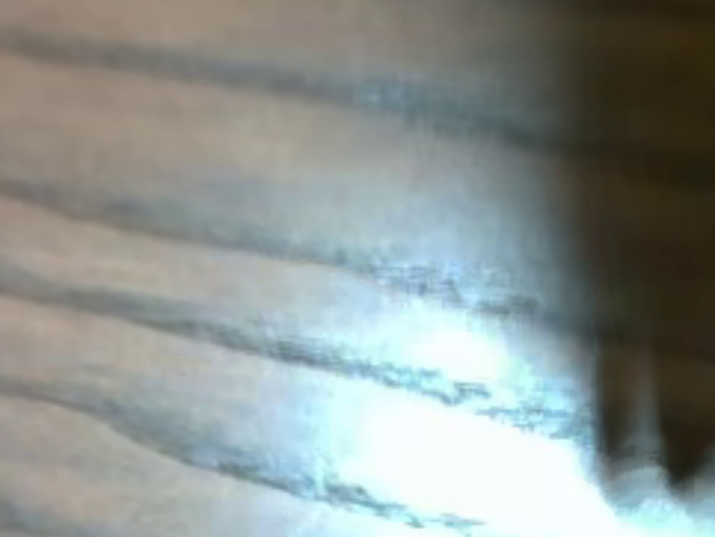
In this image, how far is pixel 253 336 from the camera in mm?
112

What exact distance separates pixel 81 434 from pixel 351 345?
0.038 meters

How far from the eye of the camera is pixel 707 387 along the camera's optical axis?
96 millimetres

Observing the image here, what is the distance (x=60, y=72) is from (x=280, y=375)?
38 millimetres

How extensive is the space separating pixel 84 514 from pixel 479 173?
6.9 centimetres

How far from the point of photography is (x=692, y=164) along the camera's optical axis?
0.292 ft

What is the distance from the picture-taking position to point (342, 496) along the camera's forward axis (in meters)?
0.116

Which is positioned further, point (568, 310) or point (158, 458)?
point (158, 458)

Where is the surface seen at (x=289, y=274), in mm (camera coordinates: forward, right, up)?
(108, -7, -1)

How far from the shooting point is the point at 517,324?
0.101m

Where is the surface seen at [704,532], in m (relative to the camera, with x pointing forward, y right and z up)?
(0.102, 0.039, -0.030)

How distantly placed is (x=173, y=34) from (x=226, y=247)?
0.88 inches

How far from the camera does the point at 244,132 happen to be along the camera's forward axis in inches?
4.08

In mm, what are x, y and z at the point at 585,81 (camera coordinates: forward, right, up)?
(90, 22, 18)

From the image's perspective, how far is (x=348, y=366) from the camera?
109 millimetres

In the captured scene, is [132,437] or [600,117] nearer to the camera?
[600,117]

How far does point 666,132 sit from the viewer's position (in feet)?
0.291

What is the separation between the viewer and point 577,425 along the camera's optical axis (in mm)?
102

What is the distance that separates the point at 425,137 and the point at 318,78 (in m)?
0.012

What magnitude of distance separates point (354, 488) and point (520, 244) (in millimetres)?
37
